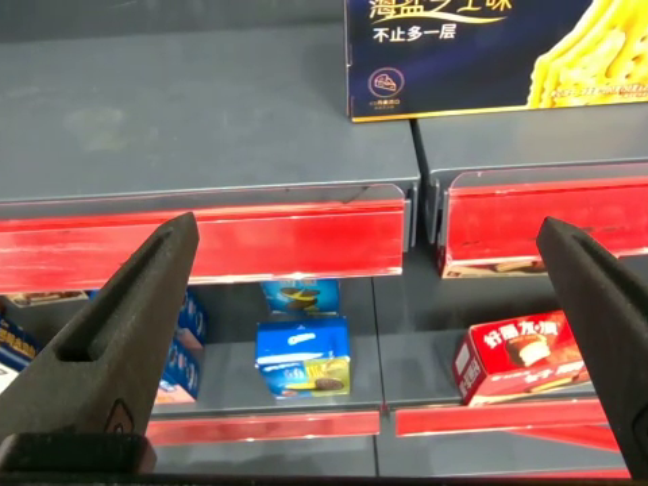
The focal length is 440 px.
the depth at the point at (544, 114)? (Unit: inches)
8.6 inches
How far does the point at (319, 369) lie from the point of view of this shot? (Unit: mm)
470 millimeters
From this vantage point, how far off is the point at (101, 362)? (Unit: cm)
7.6 centimeters
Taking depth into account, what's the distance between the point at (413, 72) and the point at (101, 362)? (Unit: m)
0.177 meters
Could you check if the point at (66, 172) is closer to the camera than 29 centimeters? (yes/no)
yes
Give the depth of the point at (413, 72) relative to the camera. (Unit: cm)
20.1 centimeters
